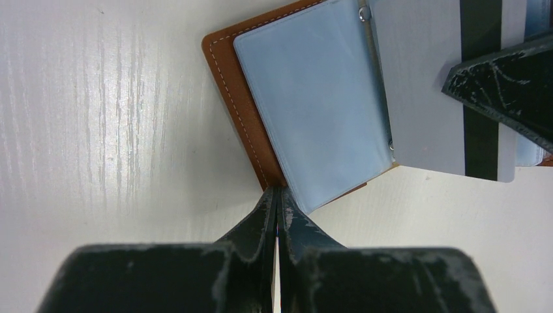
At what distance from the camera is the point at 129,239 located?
0.136 metres

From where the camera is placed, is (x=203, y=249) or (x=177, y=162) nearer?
(x=203, y=249)

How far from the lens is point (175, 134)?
129 mm

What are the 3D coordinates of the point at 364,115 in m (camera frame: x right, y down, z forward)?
(0.042, -0.021, 0.141)

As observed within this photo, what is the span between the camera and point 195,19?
118 millimetres

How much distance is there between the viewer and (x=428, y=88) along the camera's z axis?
0.120 m

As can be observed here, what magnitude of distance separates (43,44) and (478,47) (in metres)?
0.162

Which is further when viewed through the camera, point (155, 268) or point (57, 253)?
point (57, 253)

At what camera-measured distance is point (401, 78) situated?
0.129 meters

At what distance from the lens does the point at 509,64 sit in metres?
0.095

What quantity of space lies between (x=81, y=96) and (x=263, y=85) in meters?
0.075

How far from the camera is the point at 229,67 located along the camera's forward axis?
0.405 ft

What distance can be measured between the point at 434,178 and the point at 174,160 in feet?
0.523

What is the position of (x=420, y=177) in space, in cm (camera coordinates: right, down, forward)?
(9.0, 1.3, 17.9)

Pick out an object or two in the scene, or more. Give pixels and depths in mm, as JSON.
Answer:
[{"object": "grey credit card", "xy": [427, 98], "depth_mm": 123}]

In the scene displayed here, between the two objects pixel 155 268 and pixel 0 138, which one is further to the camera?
pixel 0 138

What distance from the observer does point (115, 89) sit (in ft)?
0.383

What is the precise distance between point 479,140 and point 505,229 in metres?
0.157
